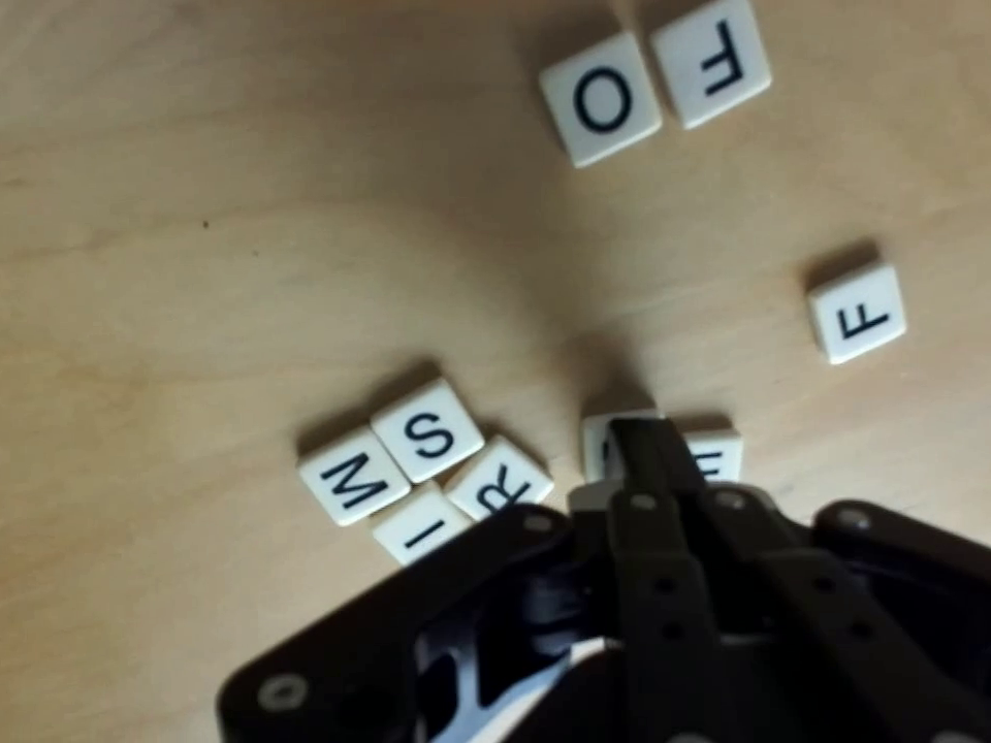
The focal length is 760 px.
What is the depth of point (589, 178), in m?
0.15
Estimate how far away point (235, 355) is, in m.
0.15
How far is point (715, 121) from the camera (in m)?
0.15
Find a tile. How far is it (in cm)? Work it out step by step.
Position in the image: (600, 94)
Edge pixels: (581, 52), (625, 147)
Size in pixels = sqrt((625 - 581)**2 + (147 - 52)**2) = 105 px
Actual size ~ 1.9 cm
Distance = focal length * actual size / size in pixels = 760 * 1.9 / 105 = 13.8 cm
